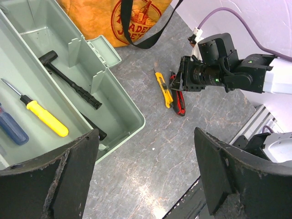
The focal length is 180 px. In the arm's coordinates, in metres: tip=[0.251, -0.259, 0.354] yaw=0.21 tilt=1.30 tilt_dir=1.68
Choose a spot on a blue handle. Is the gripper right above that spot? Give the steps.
Blue handle: pixel (11, 129)
Where the gripper would land: (102, 170)
Error right in the picture ≈ -0.162 m
Error up in the picture ≈ 0.045 m
Picture right, in the arm's axes = (cos(yaw), sin(yaw)) = (cos(0.21), sin(0.21)) = (0.978, 0.208)
Picture up, in the arm's axes = (-sin(yaw), cos(yaw)) = (-0.208, 0.978)
Move = error right * picture right + error up * picture up = -0.162 * (0.978, 0.208) + 0.045 * (-0.208, 0.978) = (-0.168, 0.010) m
Goal = tip + move = (0.251, -0.259) + (-0.168, 0.010) = (0.083, -0.249) m
Distance to move = sqrt((-0.168)^2 + 0.010^2) = 0.168 m
Lined up (within 0.02 m)? 0.168 >= 0.02, so no
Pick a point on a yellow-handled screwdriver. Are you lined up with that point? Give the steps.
Yellow-handled screwdriver: pixel (43, 116)
Where the gripper would land: (102, 170)
Error right in the picture ≈ -0.122 m
Error up in the picture ≈ 0.071 m
Picture right, in the arm's axes = (cos(yaw), sin(yaw)) = (cos(0.21), sin(0.21)) = (0.978, 0.208)
Picture up, in the arm's axes = (-sin(yaw), cos(yaw)) = (-0.208, 0.978)
Move = error right * picture right + error up * picture up = -0.122 * (0.978, 0.208) + 0.071 * (-0.208, 0.978) = (-0.134, 0.044) m
Goal = tip + move = (0.251, -0.259) + (-0.134, 0.044) = (0.117, -0.215) m
Distance to move = sqrt((-0.134)^2 + 0.044^2) = 0.141 m
Lined up (within 0.02 m)? 0.141 >= 0.02, so no
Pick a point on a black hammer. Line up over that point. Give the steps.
Black hammer: pixel (80, 90)
Where the gripper would land: (102, 170)
Error right in the picture ≈ -0.080 m
Error up in the picture ≈ 0.199 m
Picture right, in the arm's axes = (cos(yaw), sin(yaw)) = (cos(0.21), sin(0.21)) = (0.978, 0.208)
Picture up, in the arm's axes = (-sin(yaw), cos(yaw)) = (-0.208, 0.978)
Move = error right * picture right + error up * picture up = -0.080 * (0.978, 0.208) + 0.199 * (-0.208, 0.978) = (-0.120, 0.178) m
Goal = tip + move = (0.251, -0.259) + (-0.120, 0.178) = (0.131, -0.081) m
Distance to move = sqrt((-0.120)^2 + 0.178^2) = 0.215 m
Lined up before the move (within 0.02 m)? 0.215 >= 0.02, so no
